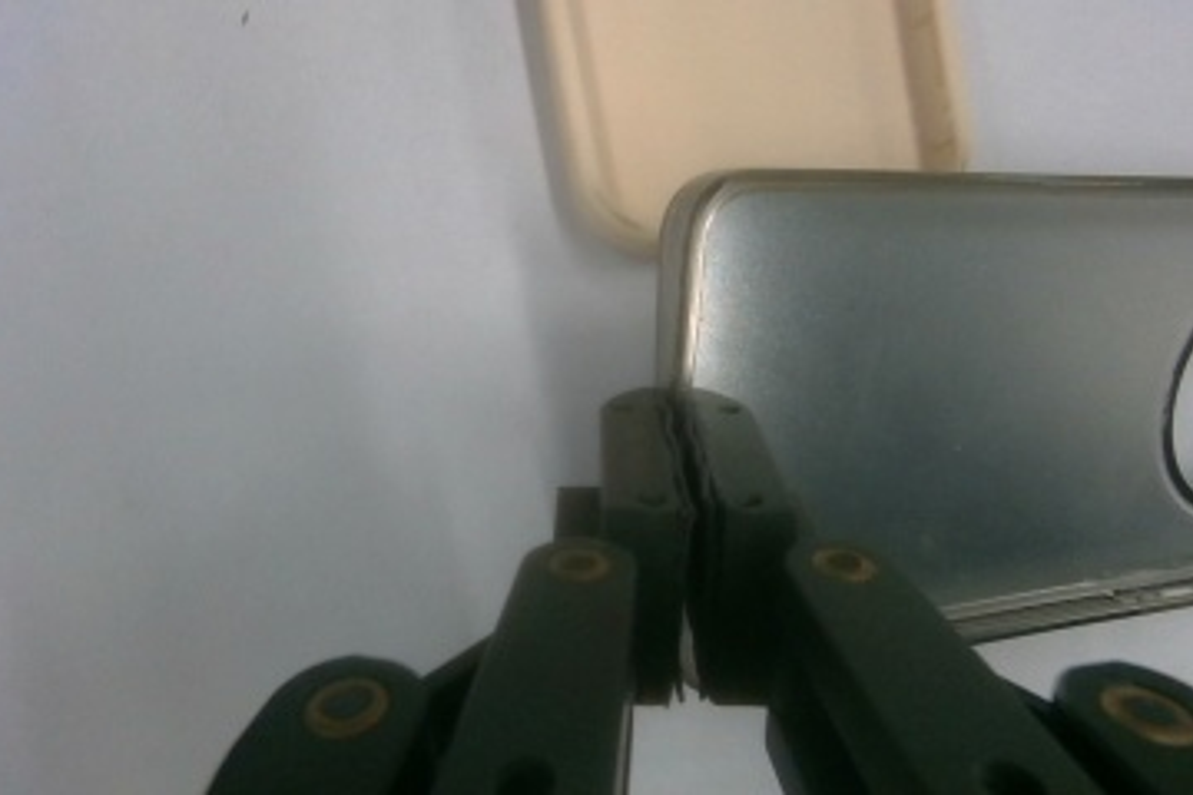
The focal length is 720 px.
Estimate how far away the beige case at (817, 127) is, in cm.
15.1
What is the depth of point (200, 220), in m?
0.129
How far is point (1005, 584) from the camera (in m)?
0.108
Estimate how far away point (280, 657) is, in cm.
13.2
